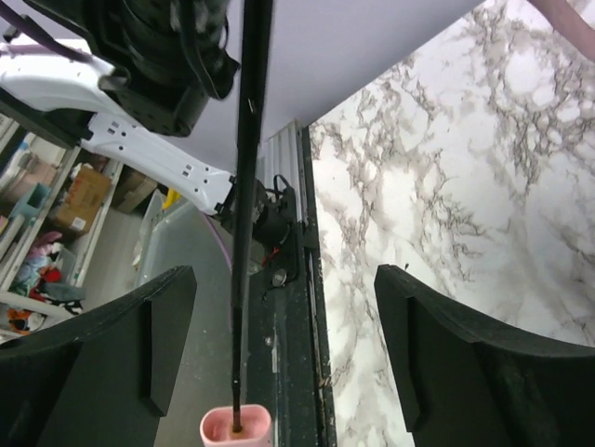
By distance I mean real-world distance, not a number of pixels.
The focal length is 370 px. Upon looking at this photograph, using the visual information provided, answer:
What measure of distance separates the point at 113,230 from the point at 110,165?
20.30 inches

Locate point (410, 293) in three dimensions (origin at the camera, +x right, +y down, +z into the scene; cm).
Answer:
(3.2, 2.0, 10.7)

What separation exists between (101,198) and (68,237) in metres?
0.309

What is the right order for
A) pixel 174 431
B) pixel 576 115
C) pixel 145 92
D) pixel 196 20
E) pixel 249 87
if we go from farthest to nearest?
pixel 174 431 > pixel 576 115 > pixel 145 92 > pixel 196 20 > pixel 249 87

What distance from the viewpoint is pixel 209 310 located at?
696mm

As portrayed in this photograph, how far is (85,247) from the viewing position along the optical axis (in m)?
2.128

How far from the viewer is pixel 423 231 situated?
466mm

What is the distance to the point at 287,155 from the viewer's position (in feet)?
2.515

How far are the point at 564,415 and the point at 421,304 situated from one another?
4.9cm

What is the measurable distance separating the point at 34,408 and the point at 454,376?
79mm

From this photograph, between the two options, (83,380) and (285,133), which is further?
(285,133)

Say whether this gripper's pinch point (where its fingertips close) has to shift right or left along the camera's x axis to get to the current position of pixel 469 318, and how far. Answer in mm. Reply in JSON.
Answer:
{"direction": "right", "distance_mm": 47}

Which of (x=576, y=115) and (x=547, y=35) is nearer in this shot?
(x=576, y=115)

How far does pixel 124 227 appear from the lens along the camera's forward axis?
275.9cm

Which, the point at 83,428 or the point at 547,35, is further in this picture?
the point at 547,35

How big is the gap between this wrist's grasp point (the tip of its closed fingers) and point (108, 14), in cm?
18.8

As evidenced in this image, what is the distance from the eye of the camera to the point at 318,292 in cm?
54.2

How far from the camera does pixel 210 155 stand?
87.7 cm

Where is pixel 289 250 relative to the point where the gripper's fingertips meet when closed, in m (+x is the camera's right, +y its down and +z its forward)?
(-0.011, 0.023, 0.459)

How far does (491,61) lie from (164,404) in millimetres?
590

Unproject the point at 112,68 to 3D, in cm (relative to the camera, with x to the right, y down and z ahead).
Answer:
(-14.4, -12.1, 27.9)

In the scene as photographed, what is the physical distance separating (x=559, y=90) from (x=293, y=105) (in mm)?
487

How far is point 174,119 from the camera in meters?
0.264

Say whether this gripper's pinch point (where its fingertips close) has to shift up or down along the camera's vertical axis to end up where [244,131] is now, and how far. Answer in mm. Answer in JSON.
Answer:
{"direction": "up", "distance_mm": 50}

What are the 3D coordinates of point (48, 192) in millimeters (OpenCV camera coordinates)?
(-1431, -189, 2057)

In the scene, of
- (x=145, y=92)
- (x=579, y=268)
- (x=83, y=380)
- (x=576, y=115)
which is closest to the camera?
(x=83, y=380)

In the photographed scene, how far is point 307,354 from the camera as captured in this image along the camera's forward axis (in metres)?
0.500
